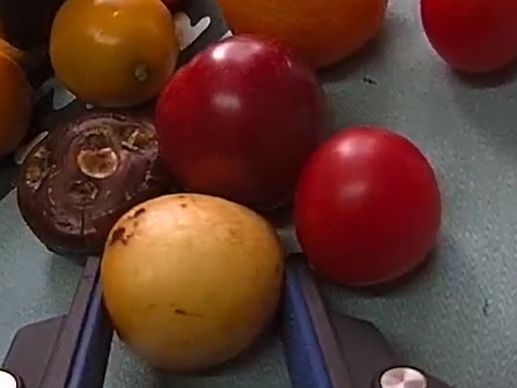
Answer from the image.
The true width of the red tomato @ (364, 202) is 1.1 inches.
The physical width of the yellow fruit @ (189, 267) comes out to 1.3 inches.
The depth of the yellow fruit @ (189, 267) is 4.0 inches.
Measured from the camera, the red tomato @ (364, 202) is 4.1 inches away.
